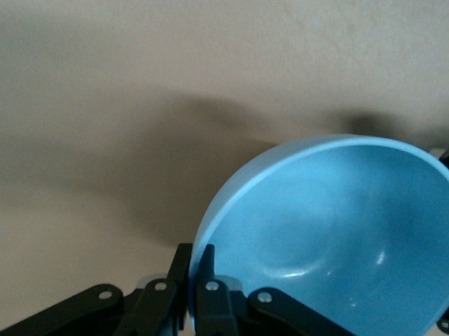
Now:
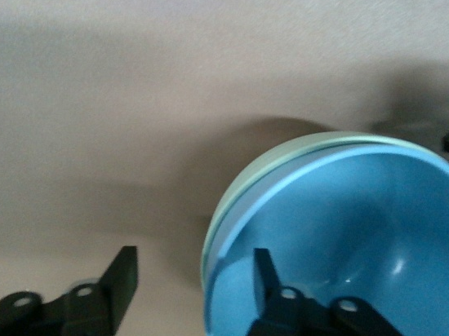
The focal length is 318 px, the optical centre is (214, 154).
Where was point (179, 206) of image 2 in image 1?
[195, 205]
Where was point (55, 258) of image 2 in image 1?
[97, 241]
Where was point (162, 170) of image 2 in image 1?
[186, 178]
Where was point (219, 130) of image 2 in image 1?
[229, 151]
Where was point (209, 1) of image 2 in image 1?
[230, 65]
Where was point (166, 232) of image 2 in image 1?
[184, 223]
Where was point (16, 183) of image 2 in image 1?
[76, 183]
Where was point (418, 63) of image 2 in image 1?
[366, 113]
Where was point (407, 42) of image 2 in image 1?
[360, 99]
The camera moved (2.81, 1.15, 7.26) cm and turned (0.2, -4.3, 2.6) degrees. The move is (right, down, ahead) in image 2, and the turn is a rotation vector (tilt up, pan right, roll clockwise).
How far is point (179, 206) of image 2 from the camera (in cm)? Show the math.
In image 1: (195, 205)
Lens distortion: small
Corrected for the turn = (195, 205) rotated by (-0.2, 4.3, -2.6) degrees = (221, 206)
Parallax in x = 221 − 179 = 42 px
Pixels from centre = 221 − 214 = 7 px
Depth = (focal length × move right − pixels from centre × move ahead) ÷ parallax = (318 × 2.81 − 7 × 7.26) ÷ 42 = (893.58 − 50.82) ÷ 42 = 842.76 ÷ 42 = 20.1 cm
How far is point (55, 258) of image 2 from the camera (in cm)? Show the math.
In image 1: (97, 241)
Lens distortion: small
Corrected for the turn = (97, 241) rotated by (-0.2, 4.3, -2.6) degrees = (127, 245)
Parallax in x = 127 − 55 = 72 px
Pixels from centre = 127 − 214 = -87 px
Depth = (focal length × move right − pixels from centre × move ahead) ÷ parallax = (318 × 2.81 − (-87) × 7.26) ÷ 72 = (893.58 − (-631.62)) ÷ 72 = 1525.2 ÷ 72 = 21.2 cm
